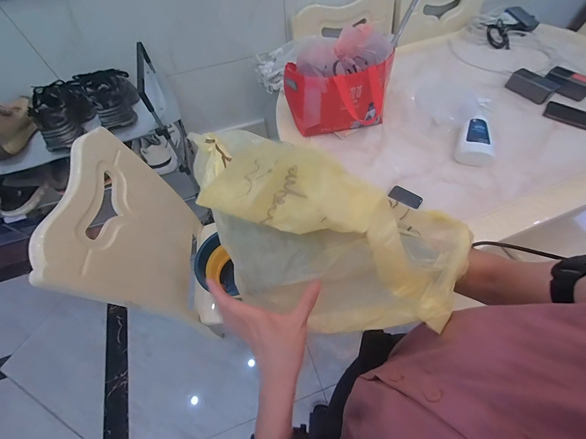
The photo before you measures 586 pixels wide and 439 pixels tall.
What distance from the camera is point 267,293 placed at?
0.326 m

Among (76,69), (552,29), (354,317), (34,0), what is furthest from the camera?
(552,29)

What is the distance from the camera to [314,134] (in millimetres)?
806

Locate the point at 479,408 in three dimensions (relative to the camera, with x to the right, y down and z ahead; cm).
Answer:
(12.7, 12.9, 17.8)

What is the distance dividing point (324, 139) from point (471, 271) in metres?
0.570

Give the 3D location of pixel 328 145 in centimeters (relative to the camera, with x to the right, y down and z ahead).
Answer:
(10.7, -22.0, 78.0)

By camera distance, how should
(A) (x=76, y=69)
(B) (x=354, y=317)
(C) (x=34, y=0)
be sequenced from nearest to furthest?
(B) (x=354, y=317) < (C) (x=34, y=0) < (A) (x=76, y=69)

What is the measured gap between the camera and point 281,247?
0.322 metres

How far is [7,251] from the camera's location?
1.650m

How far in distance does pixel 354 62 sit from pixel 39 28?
950 mm

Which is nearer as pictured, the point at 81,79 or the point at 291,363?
the point at 291,363

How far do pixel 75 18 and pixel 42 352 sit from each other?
149.9 cm

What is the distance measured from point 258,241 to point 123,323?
1383 mm

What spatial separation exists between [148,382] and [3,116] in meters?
1.156

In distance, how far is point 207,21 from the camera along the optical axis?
110.9 centimetres

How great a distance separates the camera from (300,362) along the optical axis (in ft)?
0.938

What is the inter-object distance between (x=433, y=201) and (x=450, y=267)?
0.420 metres

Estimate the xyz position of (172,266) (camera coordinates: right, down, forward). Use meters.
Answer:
(-0.378, 0.148, 0.818)

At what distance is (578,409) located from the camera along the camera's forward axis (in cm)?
14.5

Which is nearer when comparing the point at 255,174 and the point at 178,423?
the point at 255,174

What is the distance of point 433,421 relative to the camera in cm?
19.0

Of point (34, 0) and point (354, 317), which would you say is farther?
point (34, 0)

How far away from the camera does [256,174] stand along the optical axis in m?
0.278
